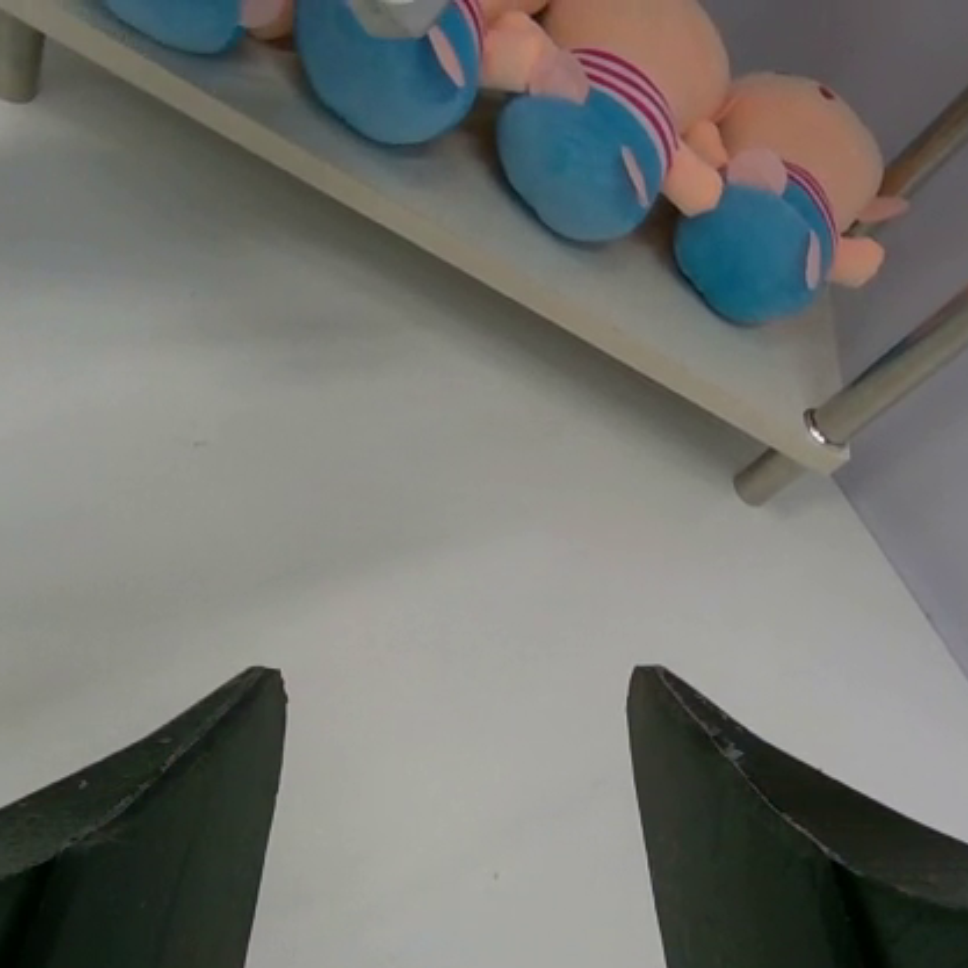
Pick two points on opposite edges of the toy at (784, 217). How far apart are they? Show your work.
Actual span ≈ 12.4 cm
Edge pixels: (726, 97), (819, 289)
Span in the image = √((819 − 726)² + (289 − 97)²) = 213 px
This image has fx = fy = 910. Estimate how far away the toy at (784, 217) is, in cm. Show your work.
Depth = focal length × actual span / span in the image = 910 × 12.4 / 213 = 53.0 cm
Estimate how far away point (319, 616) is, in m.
0.375
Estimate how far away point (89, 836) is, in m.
0.080
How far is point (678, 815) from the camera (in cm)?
11.6
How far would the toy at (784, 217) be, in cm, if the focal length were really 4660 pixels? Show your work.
Depth = focal length × actual span / span in the image = 4660 × 12.4 / 213 = 271.3 cm
